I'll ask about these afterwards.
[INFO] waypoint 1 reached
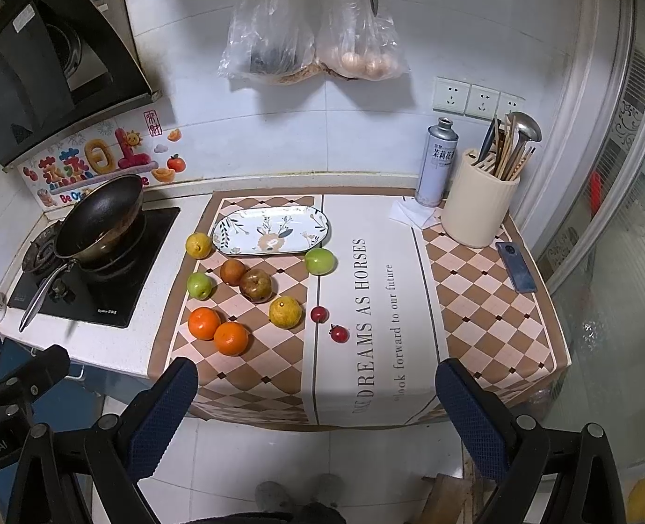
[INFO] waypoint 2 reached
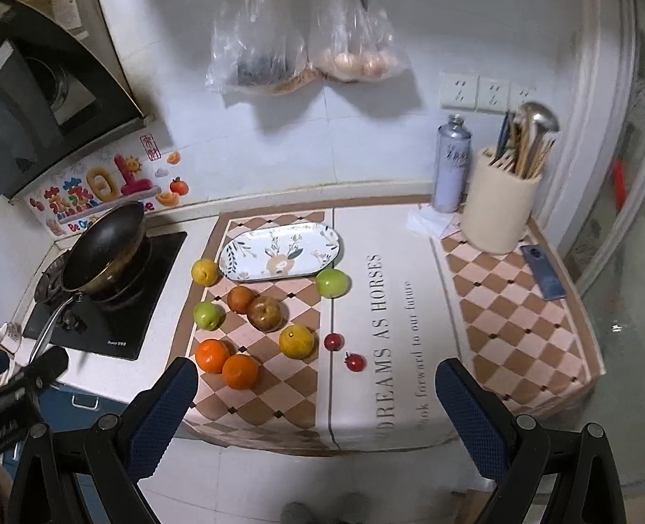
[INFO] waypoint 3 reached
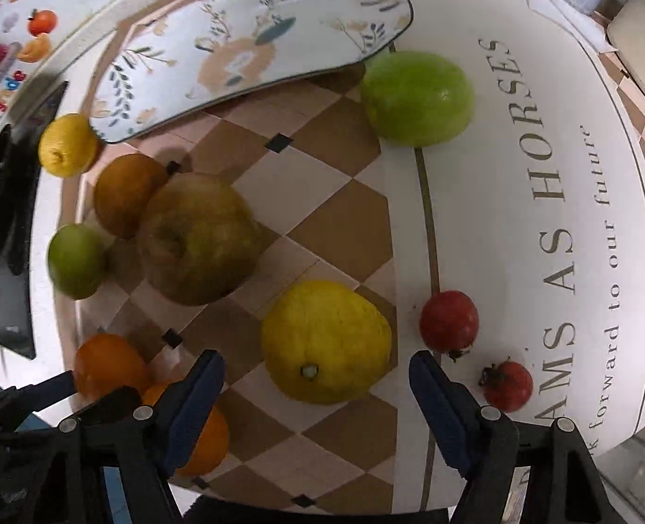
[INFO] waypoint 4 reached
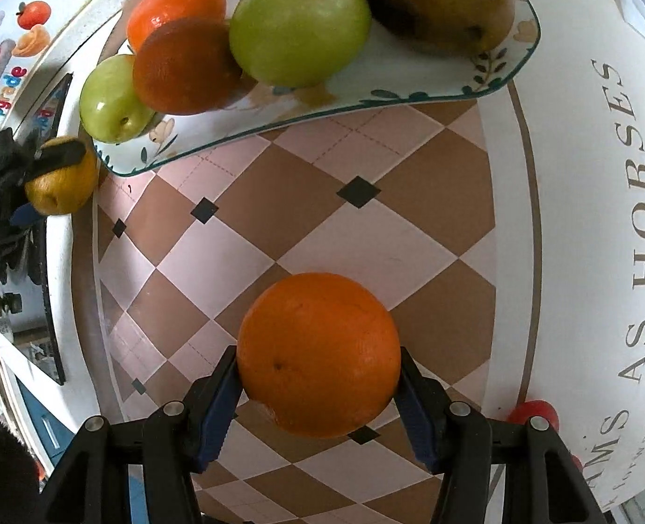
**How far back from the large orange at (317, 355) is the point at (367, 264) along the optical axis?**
44 millimeters

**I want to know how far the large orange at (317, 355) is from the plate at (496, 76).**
124 millimeters

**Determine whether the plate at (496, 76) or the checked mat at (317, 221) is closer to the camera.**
The plate

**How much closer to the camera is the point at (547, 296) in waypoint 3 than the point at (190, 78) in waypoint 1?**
428 millimeters

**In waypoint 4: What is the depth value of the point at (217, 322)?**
148 millimeters

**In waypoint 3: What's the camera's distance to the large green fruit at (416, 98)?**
110 millimeters

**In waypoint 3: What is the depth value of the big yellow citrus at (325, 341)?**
103 millimeters

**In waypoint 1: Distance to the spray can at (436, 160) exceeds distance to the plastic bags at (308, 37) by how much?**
191 millimeters

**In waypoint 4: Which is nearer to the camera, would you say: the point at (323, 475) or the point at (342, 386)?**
The point at (342, 386)

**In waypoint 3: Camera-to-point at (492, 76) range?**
133 millimeters

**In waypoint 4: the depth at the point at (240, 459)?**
151 millimeters

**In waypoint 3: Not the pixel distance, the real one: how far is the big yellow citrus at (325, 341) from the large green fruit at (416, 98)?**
111 millimeters

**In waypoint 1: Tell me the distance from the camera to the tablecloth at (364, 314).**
543 millimeters

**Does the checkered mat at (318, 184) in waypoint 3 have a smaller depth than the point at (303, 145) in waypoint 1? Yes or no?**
Yes

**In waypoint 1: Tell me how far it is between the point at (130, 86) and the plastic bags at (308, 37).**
412 millimeters

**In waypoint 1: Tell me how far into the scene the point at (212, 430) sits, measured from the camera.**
1052 millimeters

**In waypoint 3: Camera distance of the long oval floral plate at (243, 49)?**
150 millimeters

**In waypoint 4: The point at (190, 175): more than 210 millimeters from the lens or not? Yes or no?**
No

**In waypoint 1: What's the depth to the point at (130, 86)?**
462 millimeters

